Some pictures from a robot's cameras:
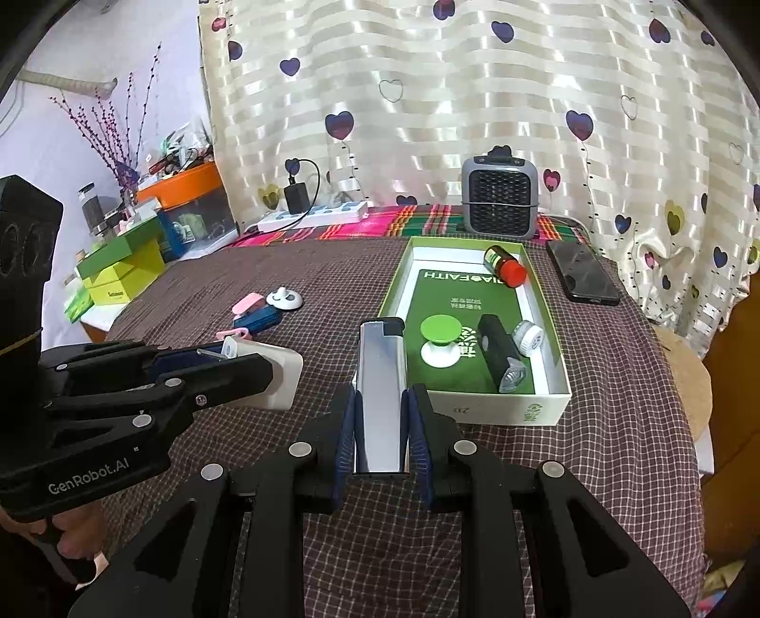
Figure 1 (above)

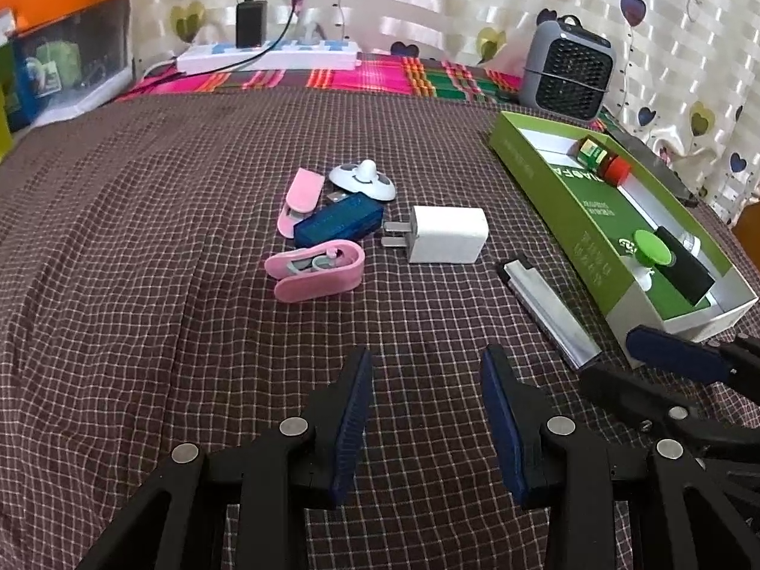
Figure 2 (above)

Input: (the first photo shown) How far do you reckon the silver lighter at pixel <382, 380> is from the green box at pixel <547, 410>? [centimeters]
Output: 12.1 centimetres
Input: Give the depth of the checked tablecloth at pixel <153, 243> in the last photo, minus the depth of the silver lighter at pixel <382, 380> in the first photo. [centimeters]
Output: 6.0 centimetres
